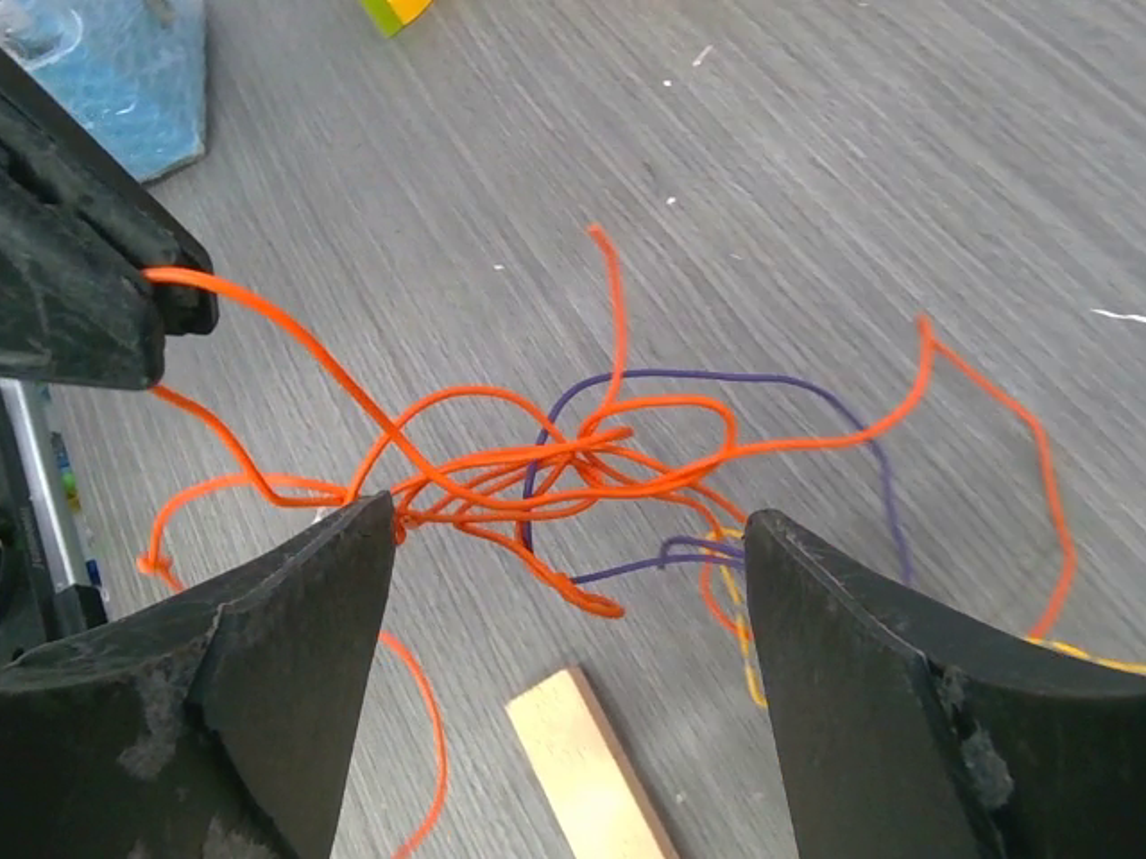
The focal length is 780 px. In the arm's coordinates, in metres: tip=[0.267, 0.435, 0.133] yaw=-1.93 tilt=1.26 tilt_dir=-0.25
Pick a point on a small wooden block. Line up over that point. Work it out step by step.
Small wooden block: at (606, 813)
Spot straight below the gripper: (677, 604)
Error right in the picture: about -0.021 m
Error up in the picture: about -0.061 m
Picture right, in the arm's axes = (cos(yaw), sin(yaw)) = (cos(-1.93), sin(-1.93)) = (-0.352, -0.936)
Picture up, in the arm's axes = (-sin(yaw), cos(yaw)) = (0.936, -0.352)
Move = error right * picture right + error up * picture up = -0.021 * (-0.352, -0.936) + (-0.061) * (0.936, -0.352) = (-0.050, 0.041) m
Target = tip + move = (0.267, 0.435) + (-0.050, 0.041) = (0.217, 0.476) m
Distance to move = sqrt((-0.050)^2 + 0.041^2) = 0.065 m
Lined up before moving (within 0.02 m)? 0.065 >= 0.02, so no
